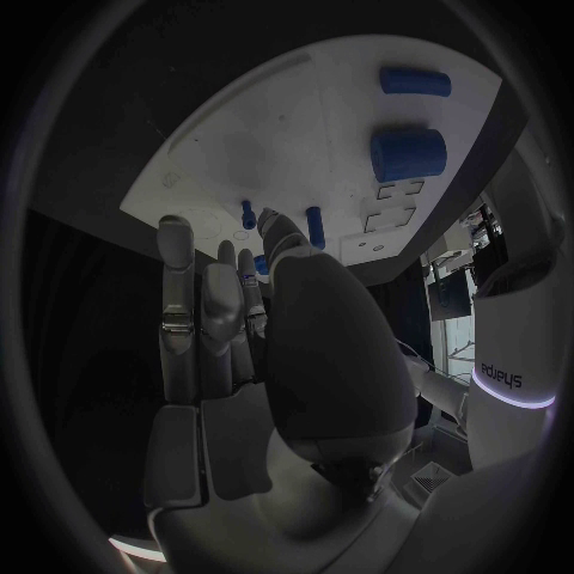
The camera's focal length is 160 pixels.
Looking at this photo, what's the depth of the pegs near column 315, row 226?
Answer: 6.2 in
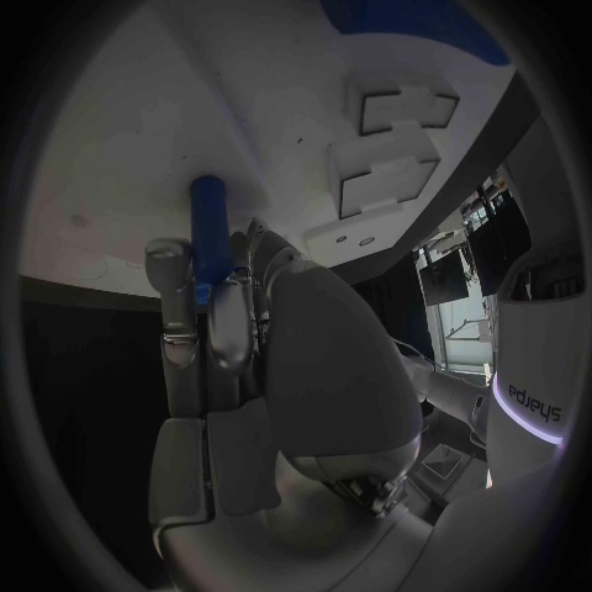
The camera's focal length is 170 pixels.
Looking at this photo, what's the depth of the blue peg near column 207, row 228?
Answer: 2.3 in
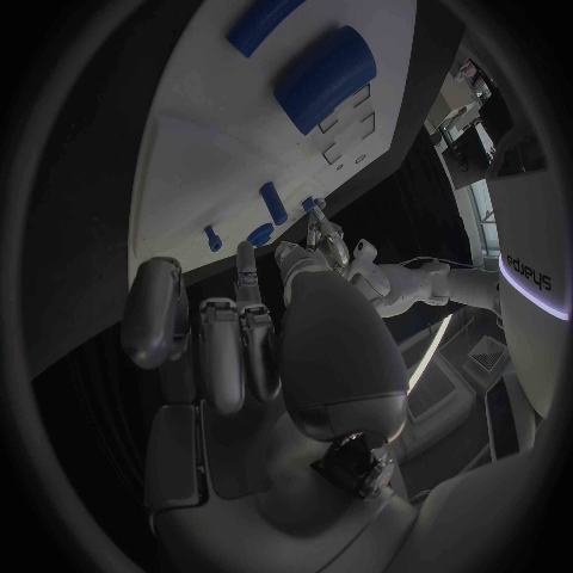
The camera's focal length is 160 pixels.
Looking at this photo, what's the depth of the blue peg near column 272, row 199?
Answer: 6.1 in
